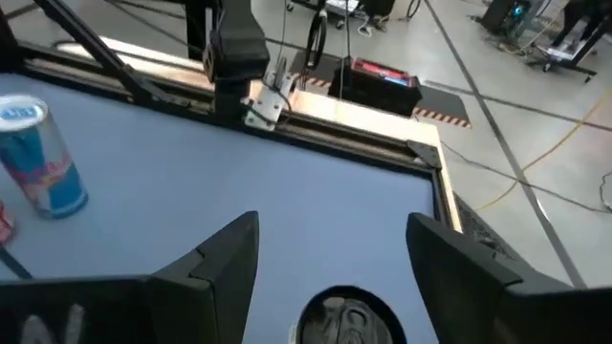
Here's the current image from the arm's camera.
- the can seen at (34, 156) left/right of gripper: left
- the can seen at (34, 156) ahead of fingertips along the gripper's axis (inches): 7.3
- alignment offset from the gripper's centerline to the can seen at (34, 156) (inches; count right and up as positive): -10.8, -1.3
